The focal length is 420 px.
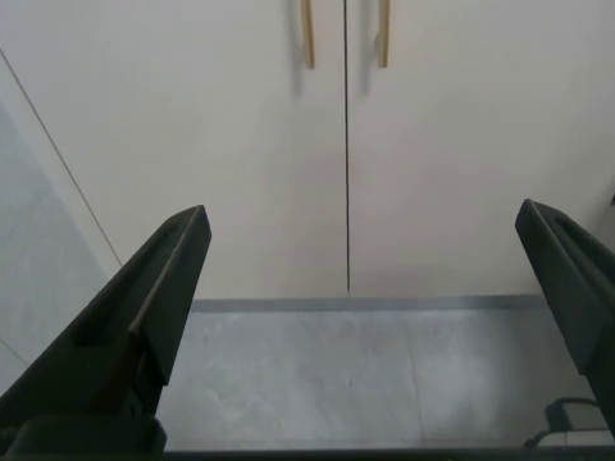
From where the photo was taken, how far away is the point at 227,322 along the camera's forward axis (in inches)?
33.54

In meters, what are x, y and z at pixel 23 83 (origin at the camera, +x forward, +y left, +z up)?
(0.503, 0.332, 0.172)

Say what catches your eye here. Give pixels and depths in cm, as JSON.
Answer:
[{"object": "cabinet doors", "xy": [338, 141], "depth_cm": 54.1}]

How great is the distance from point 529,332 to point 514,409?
0.169 metres

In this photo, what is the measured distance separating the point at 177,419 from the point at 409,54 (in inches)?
27.08

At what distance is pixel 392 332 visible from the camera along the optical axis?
812 mm

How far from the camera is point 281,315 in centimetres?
85.1

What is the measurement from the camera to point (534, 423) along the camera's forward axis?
2.231 feet

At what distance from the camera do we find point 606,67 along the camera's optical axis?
0.461 m

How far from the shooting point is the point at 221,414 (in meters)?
0.732

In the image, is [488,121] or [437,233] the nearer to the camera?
[488,121]

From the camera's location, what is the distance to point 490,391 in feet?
2.372

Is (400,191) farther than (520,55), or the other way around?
(400,191)

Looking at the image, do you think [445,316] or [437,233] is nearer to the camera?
[437,233]

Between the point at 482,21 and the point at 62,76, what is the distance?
1.572 ft

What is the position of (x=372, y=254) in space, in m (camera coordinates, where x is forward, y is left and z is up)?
(0.685, -0.109, -0.040)

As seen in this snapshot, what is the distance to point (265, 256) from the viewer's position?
2.279ft

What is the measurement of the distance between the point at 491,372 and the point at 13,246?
0.781 m
